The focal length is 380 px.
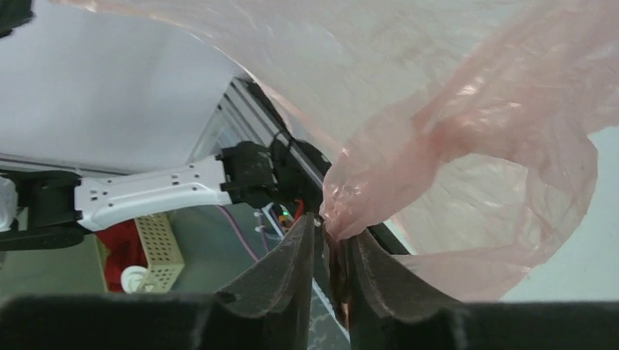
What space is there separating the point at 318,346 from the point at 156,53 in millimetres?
584

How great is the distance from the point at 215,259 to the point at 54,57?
45.0 centimetres

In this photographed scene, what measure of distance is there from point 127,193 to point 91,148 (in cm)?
31.1

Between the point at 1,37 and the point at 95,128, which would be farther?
the point at 95,128

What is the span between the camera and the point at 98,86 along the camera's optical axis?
0.70 m

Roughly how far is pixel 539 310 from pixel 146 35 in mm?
762

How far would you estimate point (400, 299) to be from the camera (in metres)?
0.07

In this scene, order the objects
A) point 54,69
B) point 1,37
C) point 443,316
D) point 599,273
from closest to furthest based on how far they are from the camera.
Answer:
point 443,316, point 1,37, point 599,273, point 54,69

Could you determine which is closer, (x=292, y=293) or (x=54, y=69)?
(x=292, y=293)

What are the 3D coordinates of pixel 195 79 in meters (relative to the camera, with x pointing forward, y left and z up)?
(0.785, 0.229, 0.193)

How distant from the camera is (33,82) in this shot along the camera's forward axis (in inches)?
25.20

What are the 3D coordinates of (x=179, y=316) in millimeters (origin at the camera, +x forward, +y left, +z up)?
(33, 11, -12)

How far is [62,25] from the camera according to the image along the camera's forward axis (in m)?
0.61

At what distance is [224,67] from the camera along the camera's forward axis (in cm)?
79.9

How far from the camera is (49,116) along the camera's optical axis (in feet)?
2.25

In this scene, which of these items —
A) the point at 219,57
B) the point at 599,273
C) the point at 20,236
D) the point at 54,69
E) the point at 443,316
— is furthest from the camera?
the point at 219,57

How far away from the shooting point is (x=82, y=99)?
2.289 ft

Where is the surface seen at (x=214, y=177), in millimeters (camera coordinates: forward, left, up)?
(542, 131, -3)

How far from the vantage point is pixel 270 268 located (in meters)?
0.09

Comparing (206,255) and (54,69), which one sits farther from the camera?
(206,255)

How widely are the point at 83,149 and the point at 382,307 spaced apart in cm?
83.1

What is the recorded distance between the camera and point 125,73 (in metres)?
0.70

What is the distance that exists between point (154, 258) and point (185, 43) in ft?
1.44
